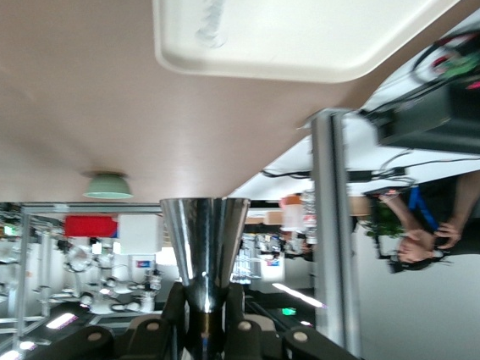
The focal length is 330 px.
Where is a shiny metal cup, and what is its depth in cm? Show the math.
Pixel: (204, 226)
Endpoints: (204, 199), (206, 313)
Size in pixels = sqrt((206 - 204)^2 + (313 - 199)^2) = 114 px
Real size ≈ 5.0 cm
Depth = focal length * real size / size in pixels = 330 * 5.0 / 114 = 14.5 cm
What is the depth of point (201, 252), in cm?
14.0
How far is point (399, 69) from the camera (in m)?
0.360
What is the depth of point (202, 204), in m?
0.136
